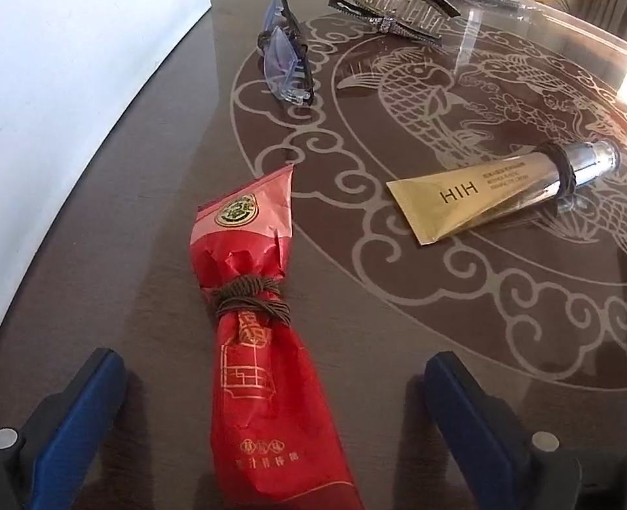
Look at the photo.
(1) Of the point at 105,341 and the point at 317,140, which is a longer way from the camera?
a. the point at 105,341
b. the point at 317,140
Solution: b. the point at 317,140
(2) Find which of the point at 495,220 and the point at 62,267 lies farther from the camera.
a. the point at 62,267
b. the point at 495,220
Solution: b. the point at 495,220
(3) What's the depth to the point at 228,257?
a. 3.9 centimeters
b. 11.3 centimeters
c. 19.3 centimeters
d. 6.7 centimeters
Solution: b. 11.3 centimeters
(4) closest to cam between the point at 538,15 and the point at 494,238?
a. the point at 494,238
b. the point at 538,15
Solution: a. the point at 494,238
